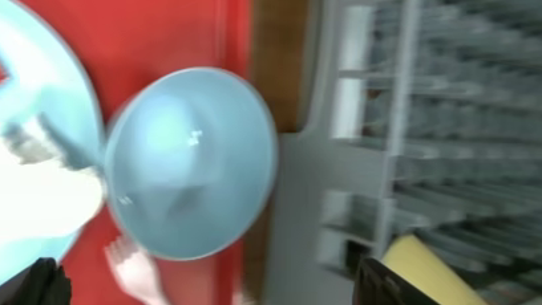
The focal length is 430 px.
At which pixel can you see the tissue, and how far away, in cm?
(5,192), 19.9 cm

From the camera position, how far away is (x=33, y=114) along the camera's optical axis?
0.232 meters

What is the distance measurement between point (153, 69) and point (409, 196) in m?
0.262

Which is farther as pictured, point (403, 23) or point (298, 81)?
point (298, 81)

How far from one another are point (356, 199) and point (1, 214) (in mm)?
229

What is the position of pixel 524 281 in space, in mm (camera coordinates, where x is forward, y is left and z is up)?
(549, -290, -149)

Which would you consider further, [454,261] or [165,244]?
[454,261]

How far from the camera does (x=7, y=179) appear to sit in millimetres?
195

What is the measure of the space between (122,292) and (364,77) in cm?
22.9

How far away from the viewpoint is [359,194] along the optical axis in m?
0.317

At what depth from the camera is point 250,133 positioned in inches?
11.80

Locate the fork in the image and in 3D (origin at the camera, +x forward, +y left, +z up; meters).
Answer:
[148,285], at (0.296, 0.086, -0.093)

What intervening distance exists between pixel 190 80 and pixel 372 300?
0.202m

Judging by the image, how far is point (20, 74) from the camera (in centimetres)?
22.3

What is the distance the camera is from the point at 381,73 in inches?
12.17

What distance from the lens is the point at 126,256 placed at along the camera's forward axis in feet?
0.932

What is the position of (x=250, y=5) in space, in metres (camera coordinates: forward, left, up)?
(0.329, 0.016, 0.114)

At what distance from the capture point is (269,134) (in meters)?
0.294

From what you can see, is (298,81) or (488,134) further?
(488,134)
